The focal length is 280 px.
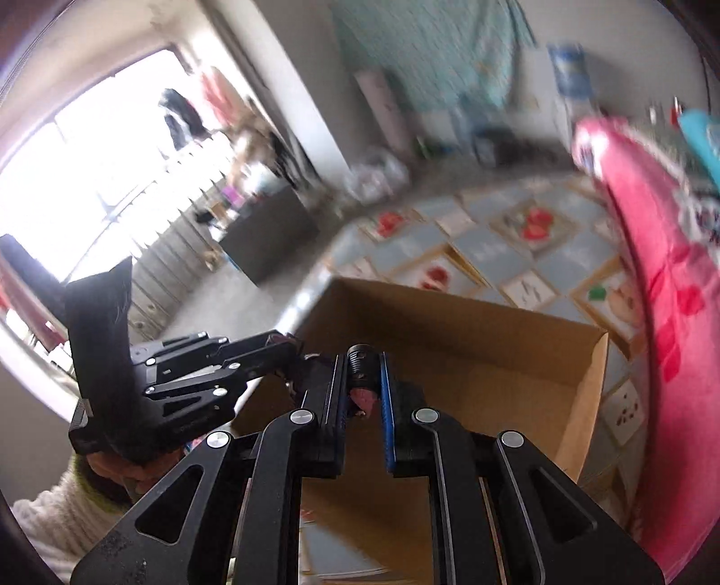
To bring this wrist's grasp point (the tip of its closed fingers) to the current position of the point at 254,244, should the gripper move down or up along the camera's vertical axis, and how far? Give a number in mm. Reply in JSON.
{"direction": "up", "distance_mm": 335}

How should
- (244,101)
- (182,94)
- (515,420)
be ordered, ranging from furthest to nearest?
(244,101) > (182,94) > (515,420)

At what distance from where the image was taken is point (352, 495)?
0.683ft

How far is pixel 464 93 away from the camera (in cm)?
141.0

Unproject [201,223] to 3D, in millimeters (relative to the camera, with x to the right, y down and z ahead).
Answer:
(-1163, -512, 1642)

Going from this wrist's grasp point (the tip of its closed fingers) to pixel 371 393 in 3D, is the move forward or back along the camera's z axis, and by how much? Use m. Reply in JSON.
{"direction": "back", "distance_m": 0.020}

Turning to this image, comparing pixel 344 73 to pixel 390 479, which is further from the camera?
pixel 344 73

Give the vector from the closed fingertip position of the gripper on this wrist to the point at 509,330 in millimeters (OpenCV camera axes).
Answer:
(114, -9, 74)

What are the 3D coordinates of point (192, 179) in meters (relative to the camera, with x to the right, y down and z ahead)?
(-1.585, -1.059, 1.973)

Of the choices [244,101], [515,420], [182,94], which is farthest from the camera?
[244,101]

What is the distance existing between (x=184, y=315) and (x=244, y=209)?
103.8cm

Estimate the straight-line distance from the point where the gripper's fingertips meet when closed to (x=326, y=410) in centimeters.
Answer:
4.9

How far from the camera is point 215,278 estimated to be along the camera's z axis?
6.479ft

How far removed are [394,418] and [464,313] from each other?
0.516ft

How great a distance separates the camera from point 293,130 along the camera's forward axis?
1.577 metres

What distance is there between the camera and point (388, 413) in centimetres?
8.6

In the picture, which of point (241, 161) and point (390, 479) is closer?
point (390, 479)

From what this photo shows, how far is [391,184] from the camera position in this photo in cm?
159.4

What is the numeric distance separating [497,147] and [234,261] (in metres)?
1.640

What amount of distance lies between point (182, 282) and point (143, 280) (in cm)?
38.5

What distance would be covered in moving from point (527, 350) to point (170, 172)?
8.810 ft

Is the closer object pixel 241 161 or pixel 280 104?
pixel 280 104

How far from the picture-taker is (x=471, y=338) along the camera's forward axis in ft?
0.780

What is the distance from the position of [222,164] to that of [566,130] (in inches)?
110.04

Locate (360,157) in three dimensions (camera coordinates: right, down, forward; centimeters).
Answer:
(-5.2, -95.7, 174.2)

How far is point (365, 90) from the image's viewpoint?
1.496 metres

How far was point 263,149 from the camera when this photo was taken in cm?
166.3
